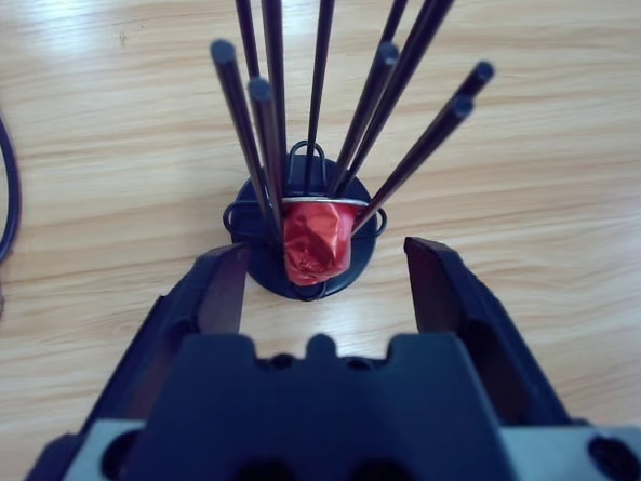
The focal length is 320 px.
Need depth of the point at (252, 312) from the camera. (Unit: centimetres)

23.4cm.

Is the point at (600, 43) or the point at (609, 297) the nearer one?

The point at (609, 297).

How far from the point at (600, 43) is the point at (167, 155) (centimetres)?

41.3cm.

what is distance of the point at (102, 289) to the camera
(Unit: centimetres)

22.5cm.

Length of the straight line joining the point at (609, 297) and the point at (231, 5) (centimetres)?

40.1cm.

